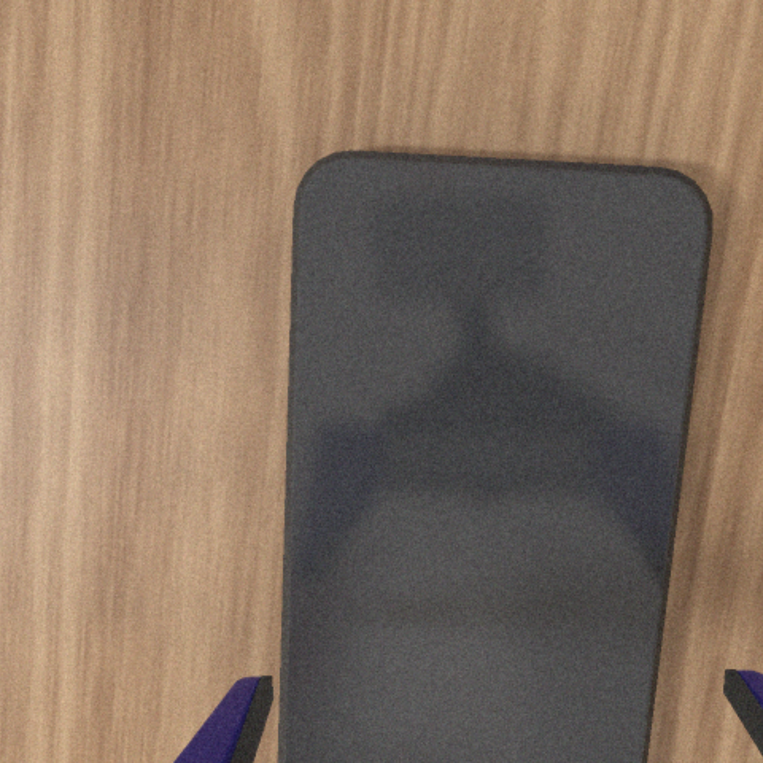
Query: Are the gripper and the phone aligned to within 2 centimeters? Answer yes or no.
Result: no
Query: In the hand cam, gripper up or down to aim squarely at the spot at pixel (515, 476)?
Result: up
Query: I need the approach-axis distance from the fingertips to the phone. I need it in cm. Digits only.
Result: 2.2
